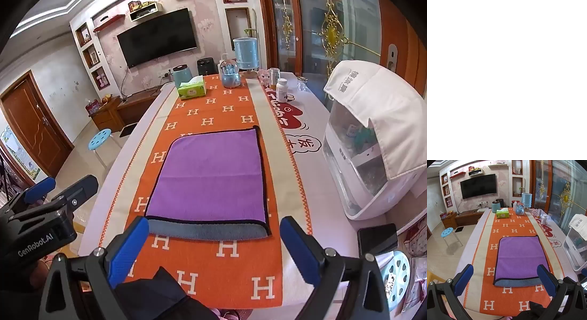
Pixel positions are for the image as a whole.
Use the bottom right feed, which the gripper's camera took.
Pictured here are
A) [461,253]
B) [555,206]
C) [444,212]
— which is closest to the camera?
[555,206]

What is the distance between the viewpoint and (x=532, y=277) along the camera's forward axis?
12.72 inches

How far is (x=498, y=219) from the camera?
77.7 cm

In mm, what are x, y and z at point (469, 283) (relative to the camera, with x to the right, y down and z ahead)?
(-183, 212, 296)

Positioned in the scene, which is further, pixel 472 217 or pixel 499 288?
pixel 472 217

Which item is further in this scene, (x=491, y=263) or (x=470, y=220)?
(x=470, y=220)

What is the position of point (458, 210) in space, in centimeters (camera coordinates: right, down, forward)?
(-170.6, -105.7, 215.2)

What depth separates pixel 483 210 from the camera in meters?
1.99

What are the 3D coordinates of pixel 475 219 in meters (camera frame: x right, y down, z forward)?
(-0.929, -0.611, 2.064)

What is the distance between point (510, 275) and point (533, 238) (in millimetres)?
326

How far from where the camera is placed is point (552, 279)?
0.07 meters

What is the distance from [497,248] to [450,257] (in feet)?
4.84

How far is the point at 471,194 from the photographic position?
1.81 m

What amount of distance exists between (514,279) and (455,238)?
81.52 inches

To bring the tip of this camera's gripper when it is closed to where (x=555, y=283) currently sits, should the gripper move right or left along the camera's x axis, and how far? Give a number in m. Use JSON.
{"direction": "right", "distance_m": 0.058}

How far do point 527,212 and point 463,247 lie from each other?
148.8 centimetres

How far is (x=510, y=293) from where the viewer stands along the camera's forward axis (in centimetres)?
27.2

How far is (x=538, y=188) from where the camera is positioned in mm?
1160

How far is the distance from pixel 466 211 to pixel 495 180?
1.36m

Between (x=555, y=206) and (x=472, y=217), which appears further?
(x=472, y=217)

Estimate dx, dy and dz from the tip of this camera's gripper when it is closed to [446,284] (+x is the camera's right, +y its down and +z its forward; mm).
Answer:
(-60, 6, -78)

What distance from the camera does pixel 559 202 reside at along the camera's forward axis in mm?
636

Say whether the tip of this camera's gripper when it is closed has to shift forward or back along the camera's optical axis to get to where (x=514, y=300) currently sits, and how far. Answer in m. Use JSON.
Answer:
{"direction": "forward", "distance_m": 0.118}

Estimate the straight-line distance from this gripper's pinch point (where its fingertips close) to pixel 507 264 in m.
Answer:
0.27

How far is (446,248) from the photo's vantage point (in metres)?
1.47

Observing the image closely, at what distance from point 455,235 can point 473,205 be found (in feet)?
4.14

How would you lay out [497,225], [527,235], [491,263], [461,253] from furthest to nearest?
[461,253]
[497,225]
[527,235]
[491,263]
